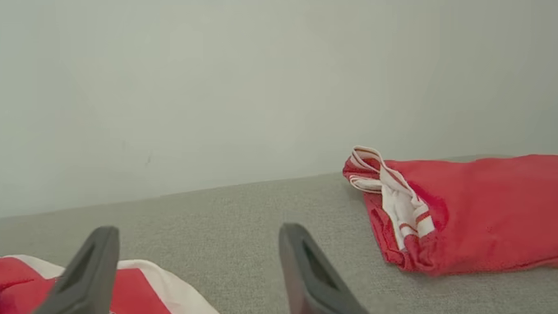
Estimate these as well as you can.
Query: Say the depth of pixel <449, 64>. Tell me briefly.
Result: About 63.6cm from the camera.
Query: What distance is pixel <144, 76> from the camera at? Tell me briefly.
Result: Roughly 58.9cm.
Query: Along the viewing direction, how far away is pixel <101, 69>? Tell me briefly.
Result: 57.9cm from the camera.
Query: Where along the depth axis is pixel <234, 144>, counting from the camera? Tell me briefly.
Result: Around 63.4cm.
Query: What's the depth of pixel <312, 30> in this frame? Tell me briefly.
Result: Around 60.0cm.
Query: Quick one: depth of pixel <513, 107>? Answer in a sentence.
Result: It's roughly 66.5cm from the lens.
Query: Tell me the distance from the viewpoint to pixel <160, 86>. Tell me briefly.
Result: Somewhere near 59.6cm.
Query: Work out how far pixel <101, 69> is from pixel <144, 76>. Tell me briefly.
Result: Approximately 6.3cm.
